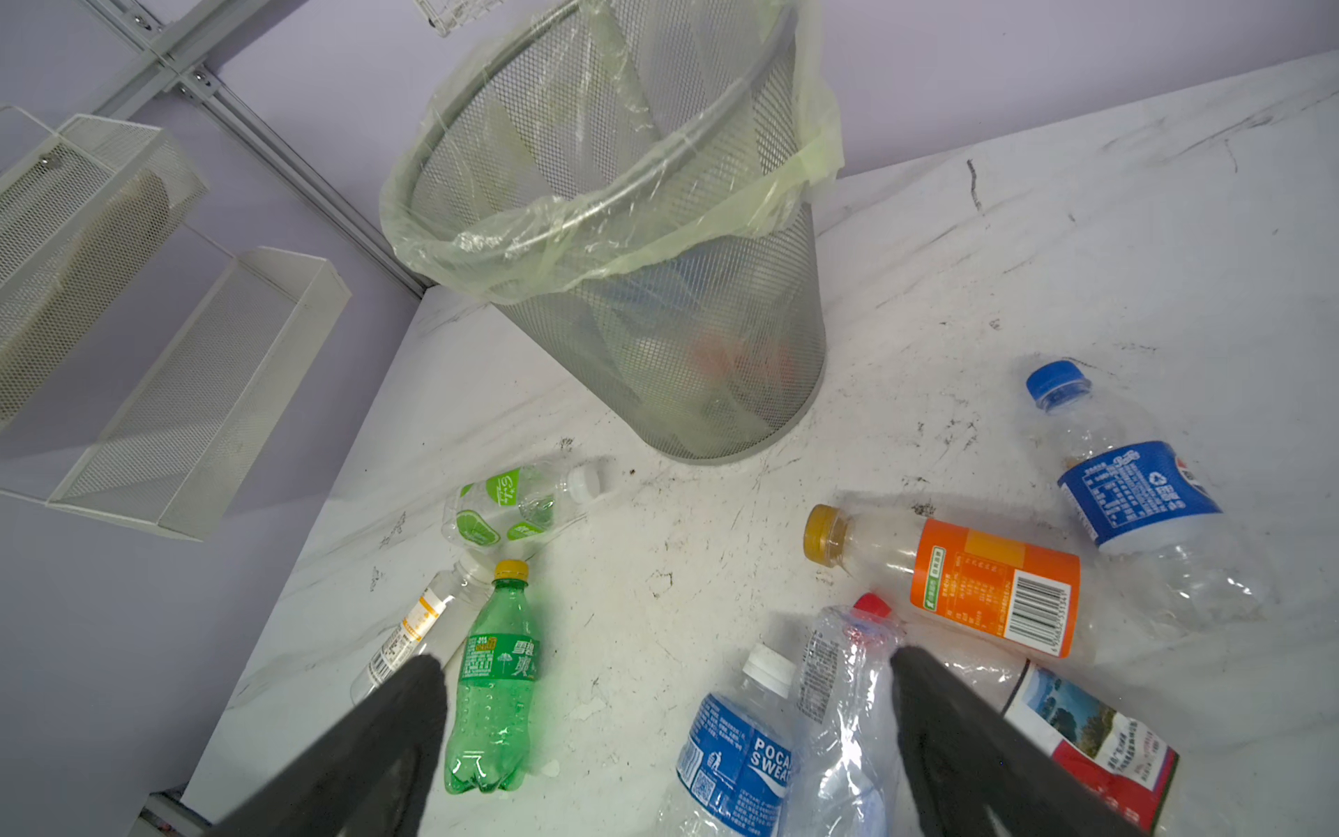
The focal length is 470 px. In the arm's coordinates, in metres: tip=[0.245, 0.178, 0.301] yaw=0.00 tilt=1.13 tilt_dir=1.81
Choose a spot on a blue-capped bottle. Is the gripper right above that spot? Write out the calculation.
Blue-capped bottle: pixel (1183, 562)
Spot straight below the gripper: (833, 719)
Error right in the image ≈ 0.182 m
Error up in the image ≈ 0.060 m
Image right, in the arm's axes = (cos(yaw), sin(yaw)) = (cos(0.00), sin(0.00)) = (1.000, 0.000)
Image up, in the arm's axes = (-sin(yaw), cos(yaw)) = (0.000, 1.000)
Move = error right * image right + error up * image up = 0.182 * (1.000, 0.000) + 0.060 * (0.000, 1.000) = (0.182, 0.060) m
New position = tip + move = (0.245, 0.178) + (0.182, 0.060) = (0.427, 0.238) m
Distance to move = sqrt(0.182^2 + 0.060^2) = 0.192 m
Lined up (within 0.02 m)? 0.192 >= 0.02, so no
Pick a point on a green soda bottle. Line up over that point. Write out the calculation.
Green soda bottle: pixel (490, 734)
Spot straight below the gripper: (833, 719)
Error right in the image ≈ -0.252 m
Error up in the image ≈ -0.002 m
Image right, in the arm's axes = (cos(yaw), sin(yaw)) = (cos(0.00), sin(0.00)) = (1.000, 0.000)
Image up, in the arm's axes = (-sin(yaw), cos(yaw)) = (0.000, 1.000)
Move = error right * image right + error up * image up = -0.252 * (1.000, 0.000) + (-0.002) * (0.000, 1.000) = (-0.252, -0.002) m
New position = tip + move = (0.245, 0.178) + (-0.252, -0.002) = (-0.007, 0.176) m
Distance to move = sqrt((-0.252)^2 + (-0.002)^2) = 0.252 m
Already lined up (within 0.02 m)? 0.252 >= 0.02, so no
